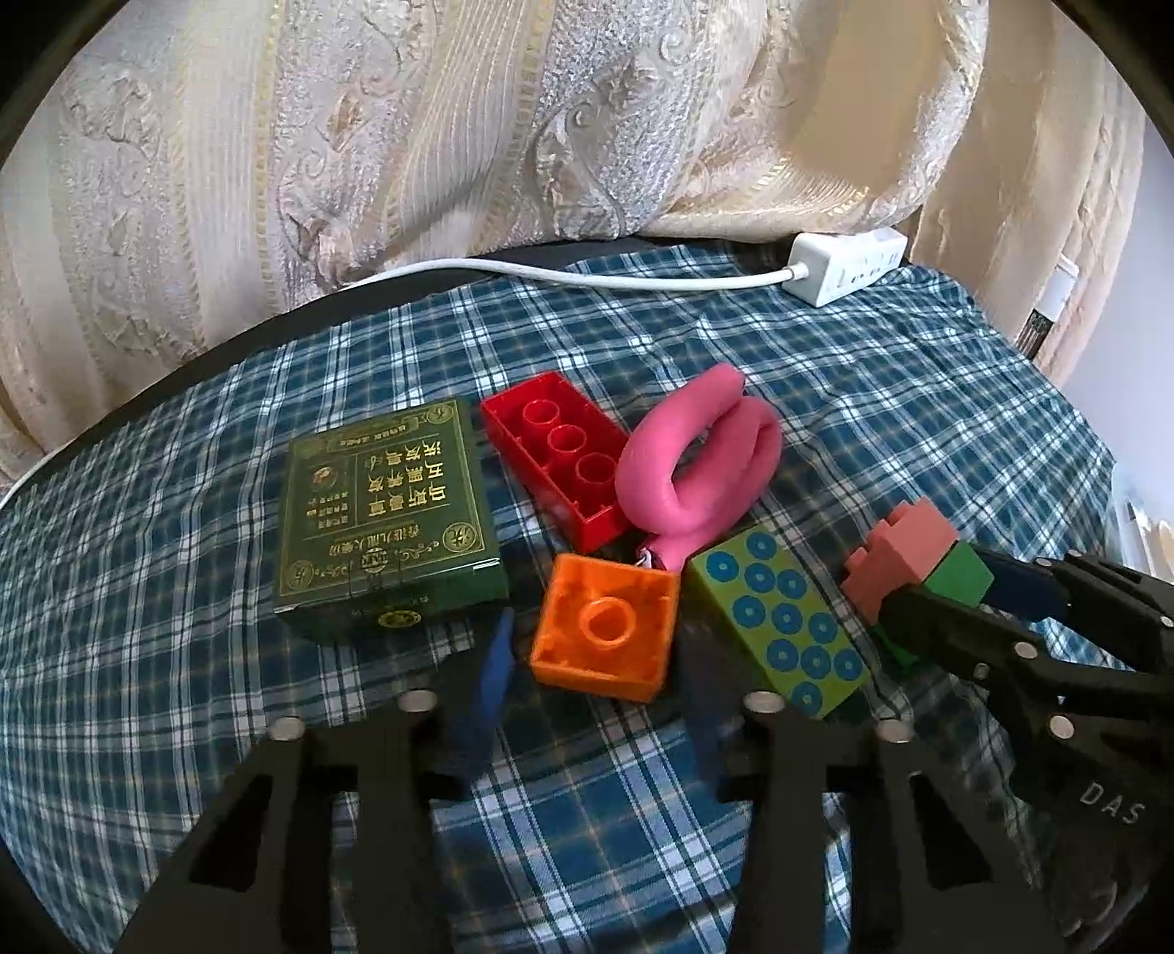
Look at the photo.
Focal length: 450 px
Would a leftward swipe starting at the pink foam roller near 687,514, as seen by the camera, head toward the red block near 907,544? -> no
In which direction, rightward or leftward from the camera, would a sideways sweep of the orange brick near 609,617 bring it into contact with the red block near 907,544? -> rightward
